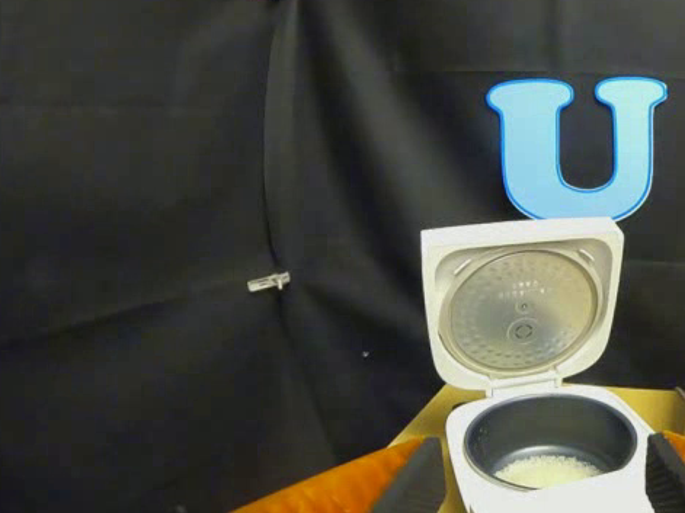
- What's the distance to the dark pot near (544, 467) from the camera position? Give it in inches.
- 20.2 inches
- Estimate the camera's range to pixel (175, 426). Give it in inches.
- 33.4 inches
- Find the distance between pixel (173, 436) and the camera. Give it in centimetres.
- 84.2 centimetres
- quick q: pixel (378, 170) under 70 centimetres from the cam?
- no
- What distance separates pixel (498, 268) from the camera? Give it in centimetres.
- 49.0 centimetres
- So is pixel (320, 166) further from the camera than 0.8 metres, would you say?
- yes
